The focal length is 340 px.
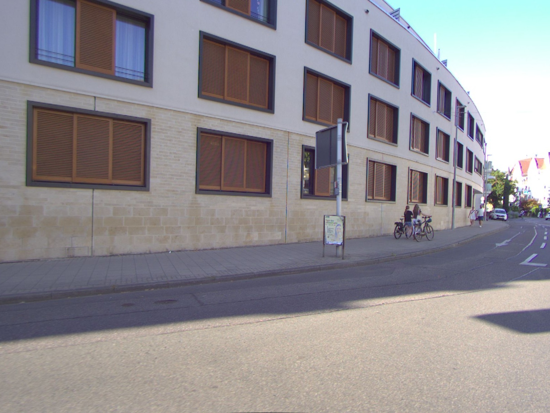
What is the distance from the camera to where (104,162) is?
9587mm

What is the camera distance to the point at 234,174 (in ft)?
39.2

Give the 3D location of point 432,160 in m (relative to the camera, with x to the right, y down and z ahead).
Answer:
(10.58, -2.97, 22.86)

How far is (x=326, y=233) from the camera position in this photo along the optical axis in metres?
10.4

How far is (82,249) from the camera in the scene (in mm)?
9151

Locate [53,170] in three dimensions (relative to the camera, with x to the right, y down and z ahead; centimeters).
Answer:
(-590, -93, 894)

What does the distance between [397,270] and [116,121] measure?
8.70 meters

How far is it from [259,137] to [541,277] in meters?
9.20

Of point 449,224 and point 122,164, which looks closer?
point 122,164

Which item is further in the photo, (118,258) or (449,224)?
(449,224)

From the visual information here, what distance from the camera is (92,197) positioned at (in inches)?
365

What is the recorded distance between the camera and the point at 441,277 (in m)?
7.60

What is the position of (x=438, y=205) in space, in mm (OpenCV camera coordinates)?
(11569, -89, 24118)

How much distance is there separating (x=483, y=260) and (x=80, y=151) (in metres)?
11.9

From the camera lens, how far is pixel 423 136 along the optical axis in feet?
71.6

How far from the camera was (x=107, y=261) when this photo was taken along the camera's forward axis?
8.05 m

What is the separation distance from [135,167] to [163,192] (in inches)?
42.4

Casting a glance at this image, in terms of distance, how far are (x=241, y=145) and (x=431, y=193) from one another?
15897 millimetres

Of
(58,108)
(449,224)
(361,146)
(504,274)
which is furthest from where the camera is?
(449,224)

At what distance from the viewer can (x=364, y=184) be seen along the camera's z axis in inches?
653

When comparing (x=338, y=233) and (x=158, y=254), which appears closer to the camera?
(x=158, y=254)

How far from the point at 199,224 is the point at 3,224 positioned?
508 cm

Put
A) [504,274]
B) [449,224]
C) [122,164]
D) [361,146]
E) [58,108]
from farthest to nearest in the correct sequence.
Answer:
[449,224] → [361,146] → [122,164] → [58,108] → [504,274]
